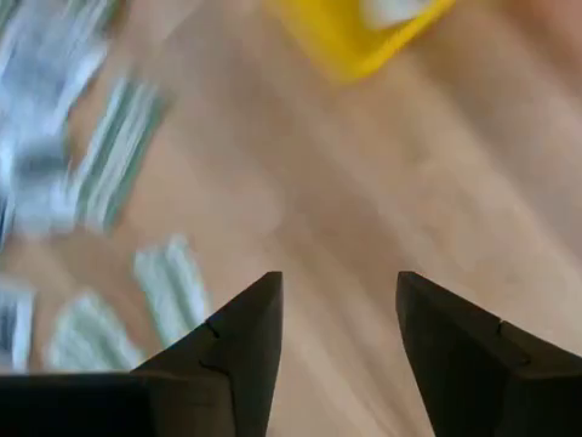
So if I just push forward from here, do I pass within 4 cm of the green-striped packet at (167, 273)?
No.

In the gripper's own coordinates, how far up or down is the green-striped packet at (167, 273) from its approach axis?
You'd move 0.047 m down.

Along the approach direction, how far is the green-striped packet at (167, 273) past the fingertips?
Roughly 0.094 m ahead of the tips.

